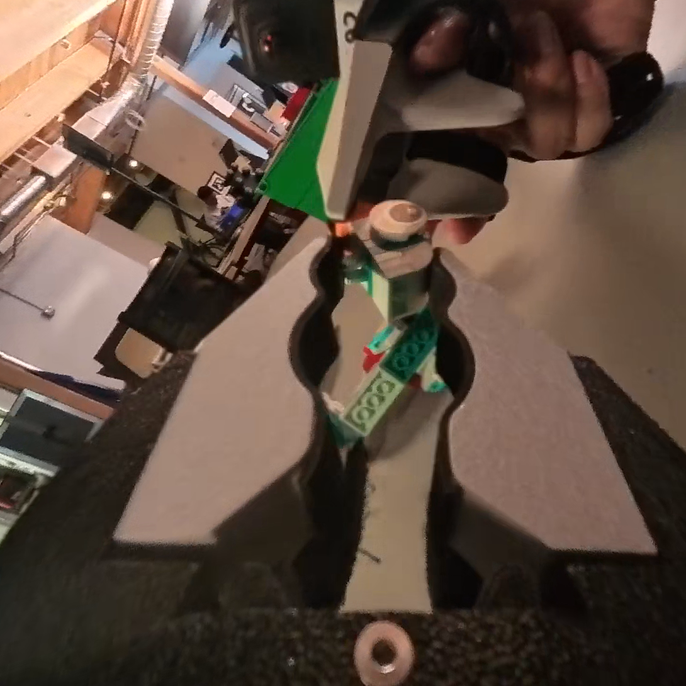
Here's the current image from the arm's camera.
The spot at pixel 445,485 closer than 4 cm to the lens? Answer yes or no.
No
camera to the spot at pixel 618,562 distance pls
Roughly 6.2 cm
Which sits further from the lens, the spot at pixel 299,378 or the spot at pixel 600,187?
The spot at pixel 600,187
